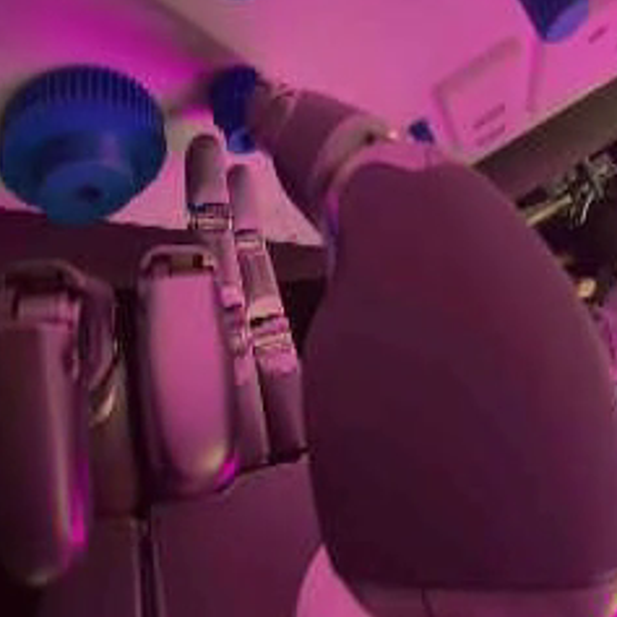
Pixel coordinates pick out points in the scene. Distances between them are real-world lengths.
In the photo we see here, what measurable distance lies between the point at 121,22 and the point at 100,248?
154 mm

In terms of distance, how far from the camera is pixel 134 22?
7.3cm

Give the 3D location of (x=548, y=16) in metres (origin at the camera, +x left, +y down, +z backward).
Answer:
(-0.057, -0.054, -0.058)

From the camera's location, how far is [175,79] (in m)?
0.10

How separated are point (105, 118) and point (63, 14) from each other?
3.0 cm

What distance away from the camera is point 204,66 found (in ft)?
0.33

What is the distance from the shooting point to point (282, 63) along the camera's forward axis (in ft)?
0.36

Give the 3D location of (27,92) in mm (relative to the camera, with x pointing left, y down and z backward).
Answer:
(84, -48, -76)

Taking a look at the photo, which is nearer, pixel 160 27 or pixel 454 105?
pixel 160 27

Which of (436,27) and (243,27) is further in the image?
(436,27)

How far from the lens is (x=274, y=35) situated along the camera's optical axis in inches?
3.80

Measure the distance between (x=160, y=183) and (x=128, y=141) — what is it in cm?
5.6

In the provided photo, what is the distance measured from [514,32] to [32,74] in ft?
0.65

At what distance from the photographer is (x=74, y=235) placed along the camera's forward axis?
0.17 m

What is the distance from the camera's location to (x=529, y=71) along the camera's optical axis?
16.5 cm

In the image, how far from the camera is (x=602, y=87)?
0.753ft

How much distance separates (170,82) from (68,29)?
0.04 m

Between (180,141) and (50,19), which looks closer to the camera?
(50,19)

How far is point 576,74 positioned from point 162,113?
0.27 metres

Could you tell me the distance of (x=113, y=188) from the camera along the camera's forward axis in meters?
0.11

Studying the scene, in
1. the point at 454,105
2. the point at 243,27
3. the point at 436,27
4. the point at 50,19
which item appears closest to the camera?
the point at 50,19

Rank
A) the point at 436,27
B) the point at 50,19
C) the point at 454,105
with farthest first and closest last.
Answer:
the point at 454,105 → the point at 436,27 → the point at 50,19

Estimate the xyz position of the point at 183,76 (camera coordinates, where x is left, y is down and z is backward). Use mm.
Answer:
(42, -59, -100)
